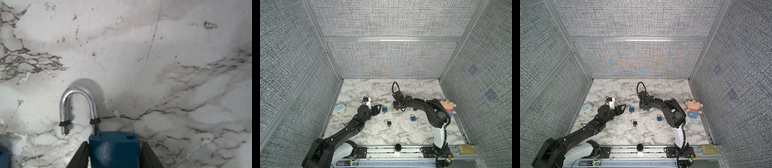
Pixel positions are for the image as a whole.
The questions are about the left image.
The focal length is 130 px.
distance from camera to the smooth blue padlock at pixel (115, 160) (cm): 8.4
